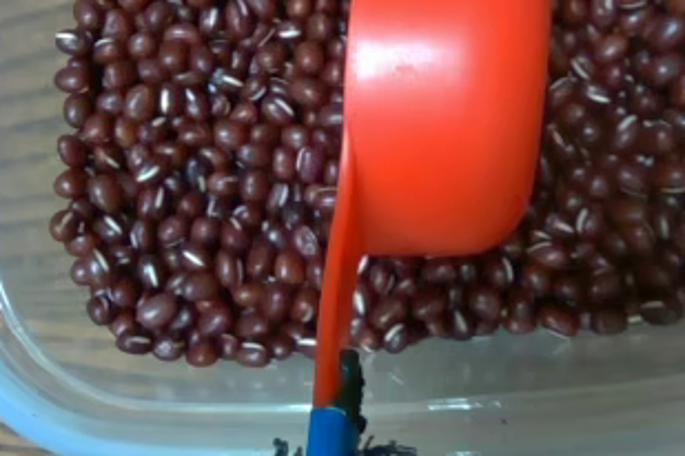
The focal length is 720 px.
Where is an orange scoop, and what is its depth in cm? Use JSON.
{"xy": [448, 25], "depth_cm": 10.6}
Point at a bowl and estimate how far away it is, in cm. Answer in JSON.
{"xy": [517, 406], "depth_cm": 17.3}
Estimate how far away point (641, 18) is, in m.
0.14
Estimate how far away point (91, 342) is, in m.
0.20
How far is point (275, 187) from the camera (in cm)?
14.2
